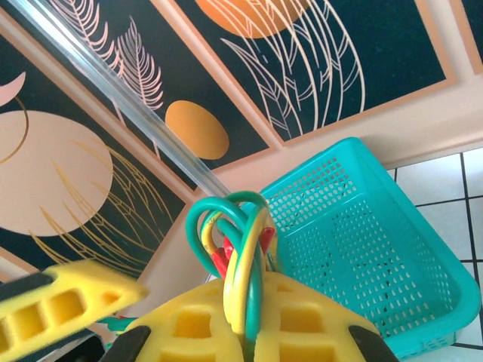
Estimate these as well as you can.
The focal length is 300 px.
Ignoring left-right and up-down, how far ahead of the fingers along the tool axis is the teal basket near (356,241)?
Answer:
Close to 12.7 inches.
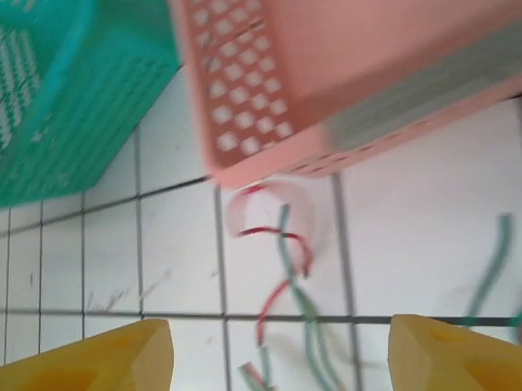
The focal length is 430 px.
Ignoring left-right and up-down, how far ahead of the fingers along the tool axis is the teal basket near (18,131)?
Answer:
Close to 8.0 inches.
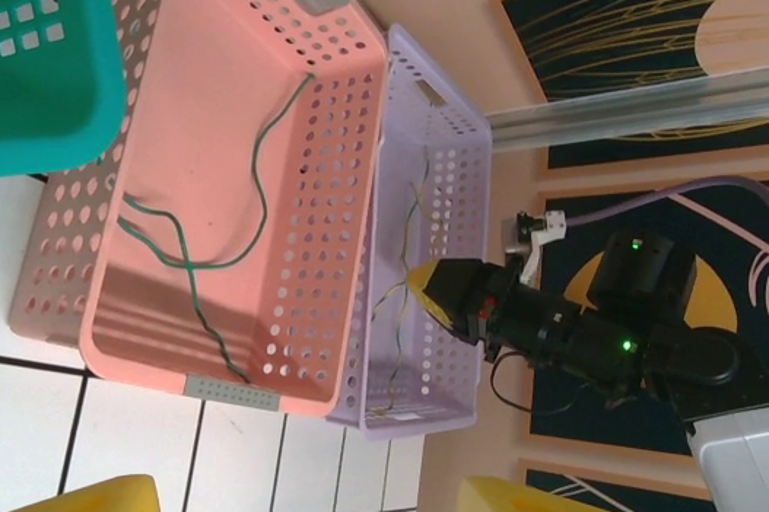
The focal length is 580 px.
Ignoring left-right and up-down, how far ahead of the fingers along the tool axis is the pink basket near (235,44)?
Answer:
Close to 15.7 inches.
